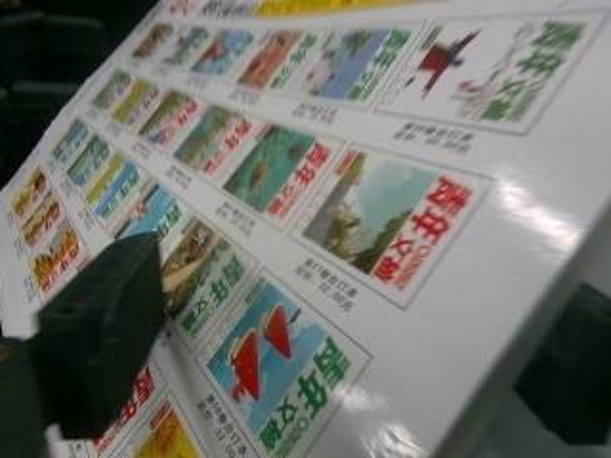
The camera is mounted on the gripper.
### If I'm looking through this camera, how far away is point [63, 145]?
21.8 cm.

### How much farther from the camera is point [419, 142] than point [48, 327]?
4.1 cm.

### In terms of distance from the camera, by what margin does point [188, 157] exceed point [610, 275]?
3.6 cm.

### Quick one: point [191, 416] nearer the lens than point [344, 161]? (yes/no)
Yes.

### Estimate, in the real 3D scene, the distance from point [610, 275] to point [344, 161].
7.6 cm.

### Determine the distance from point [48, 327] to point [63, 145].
19.1 cm.

